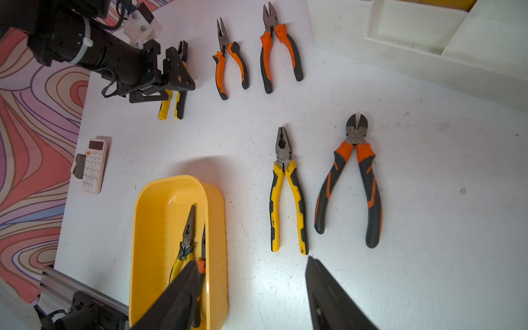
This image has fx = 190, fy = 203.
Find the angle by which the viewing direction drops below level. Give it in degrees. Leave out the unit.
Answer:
66
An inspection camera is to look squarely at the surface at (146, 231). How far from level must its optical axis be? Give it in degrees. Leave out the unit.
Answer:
9
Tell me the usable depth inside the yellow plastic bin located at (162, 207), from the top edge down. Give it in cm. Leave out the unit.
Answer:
6
